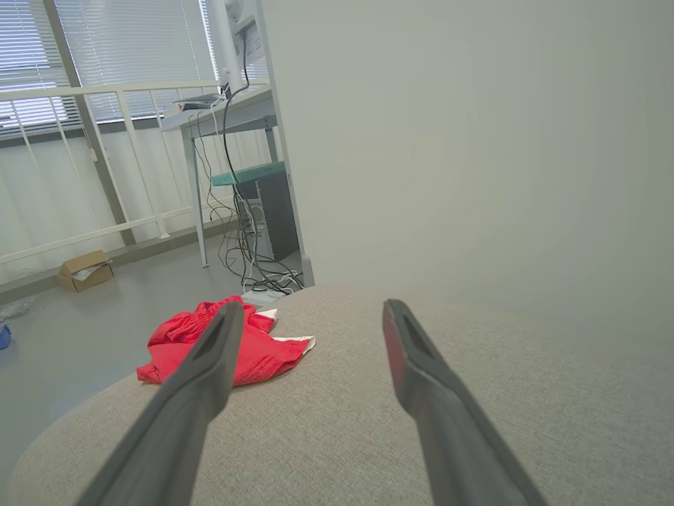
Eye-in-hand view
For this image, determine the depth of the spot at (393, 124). 755 millimetres
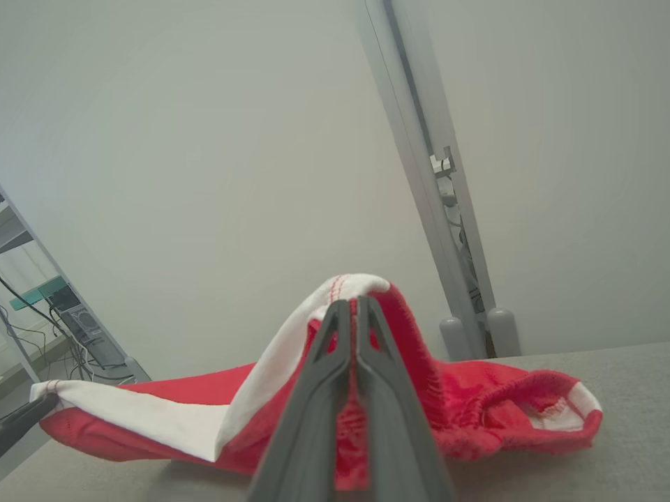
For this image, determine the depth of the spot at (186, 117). 574 millimetres
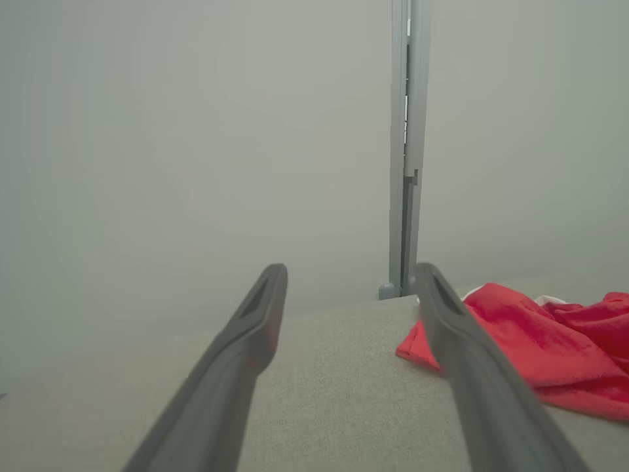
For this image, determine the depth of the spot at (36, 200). 616 millimetres
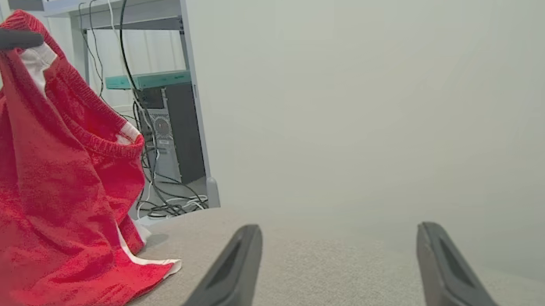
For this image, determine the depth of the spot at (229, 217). 567 millimetres
